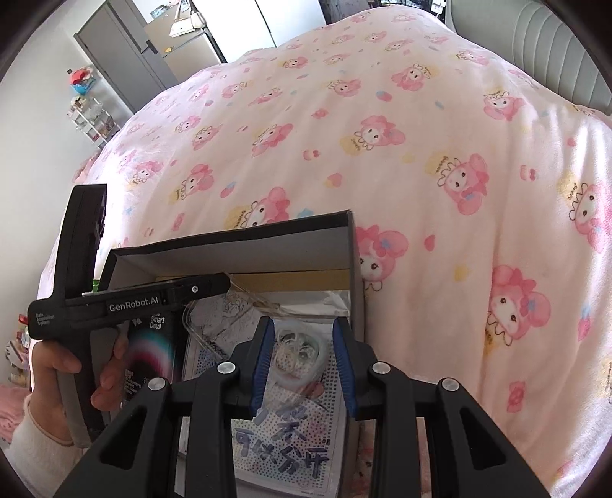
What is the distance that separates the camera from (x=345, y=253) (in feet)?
0.648

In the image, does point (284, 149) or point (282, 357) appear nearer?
point (282, 357)

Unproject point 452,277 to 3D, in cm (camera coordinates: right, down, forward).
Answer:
(14.1, 1.5, 19.0)

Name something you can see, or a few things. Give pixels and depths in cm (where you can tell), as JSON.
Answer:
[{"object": "black Smart Devil box", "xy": [153, 345], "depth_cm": 22.3}, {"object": "wardrobe", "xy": [290, 19]}, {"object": "pink cartoon bedspread", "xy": [421, 153], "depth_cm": 25.2}, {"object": "printed card", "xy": [283, 441], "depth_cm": 15.5}, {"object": "dark open box", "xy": [230, 238], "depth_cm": 18.3}]

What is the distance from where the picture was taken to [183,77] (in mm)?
1352

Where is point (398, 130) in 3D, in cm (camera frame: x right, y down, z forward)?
(13.6, -18.7, 27.9)

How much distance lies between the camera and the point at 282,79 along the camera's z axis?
1.601 feet

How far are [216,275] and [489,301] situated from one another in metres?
0.251

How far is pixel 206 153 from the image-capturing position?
408mm

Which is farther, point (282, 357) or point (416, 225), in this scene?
point (416, 225)

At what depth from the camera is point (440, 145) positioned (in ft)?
0.789

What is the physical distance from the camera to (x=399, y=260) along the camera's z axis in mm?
218

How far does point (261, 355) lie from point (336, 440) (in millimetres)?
126

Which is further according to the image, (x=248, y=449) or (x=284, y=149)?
(x=284, y=149)

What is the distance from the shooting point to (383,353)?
0.610 ft

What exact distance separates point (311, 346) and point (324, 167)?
22.3 cm

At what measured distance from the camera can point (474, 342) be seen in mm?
156

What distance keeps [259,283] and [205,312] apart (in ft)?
0.213
